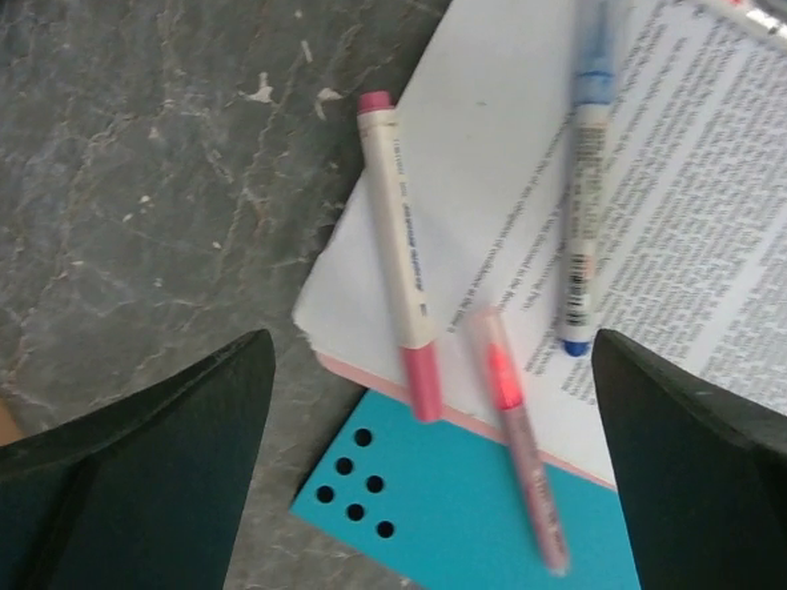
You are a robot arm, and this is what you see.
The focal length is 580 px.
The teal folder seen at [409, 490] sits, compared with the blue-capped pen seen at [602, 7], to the left in the photo.
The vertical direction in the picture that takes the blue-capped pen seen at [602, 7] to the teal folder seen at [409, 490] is down.
